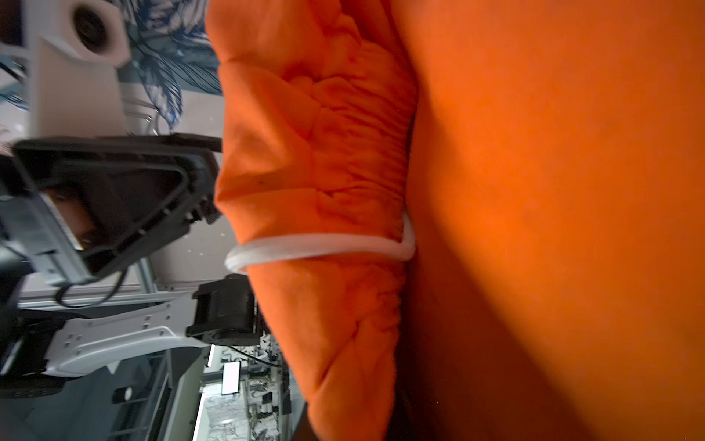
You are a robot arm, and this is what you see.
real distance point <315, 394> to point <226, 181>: 6.0 cm
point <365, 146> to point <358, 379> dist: 6.3 cm
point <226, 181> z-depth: 7.4 cm
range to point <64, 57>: 12.0 cm
